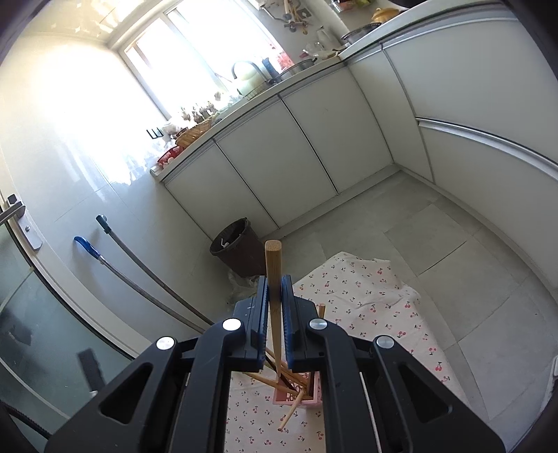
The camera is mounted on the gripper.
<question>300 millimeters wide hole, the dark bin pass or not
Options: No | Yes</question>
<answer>Yes</answer>
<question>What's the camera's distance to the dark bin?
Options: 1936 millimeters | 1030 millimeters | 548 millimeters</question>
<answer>1030 millimeters</answer>
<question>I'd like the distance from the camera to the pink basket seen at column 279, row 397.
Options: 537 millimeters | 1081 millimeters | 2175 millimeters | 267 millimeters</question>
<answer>267 millimeters</answer>
